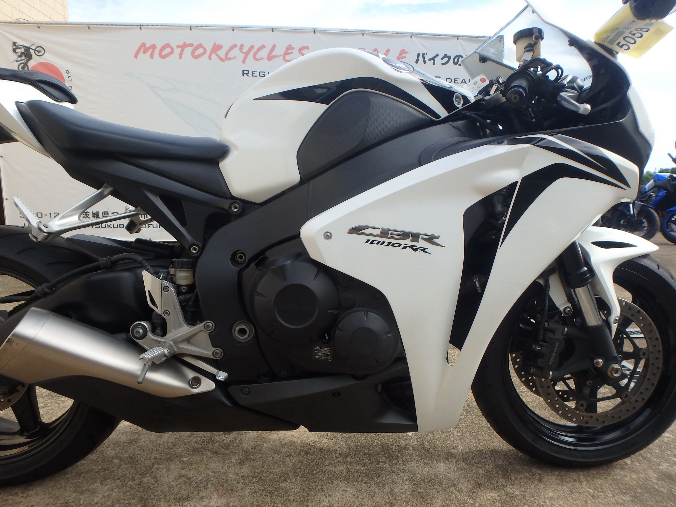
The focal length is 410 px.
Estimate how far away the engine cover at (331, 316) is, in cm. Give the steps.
Edge pixels: (245, 307), (390, 307)
Real size: about 29.7 cm
Size in the image = 390 - 245 = 145 px
Depth = focal length * real size / size in the image = 410 * 29.7 / 145 = 84.0 cm
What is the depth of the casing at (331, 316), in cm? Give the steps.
Edge pixels: (245, 306), (390, 306)
Real size: about 29.7 cm
Size in the image = 390 - 245 = 145 px
Depth = focal length * real size / size in the image = 410 * 29.7 / 145 = 84.0 cm
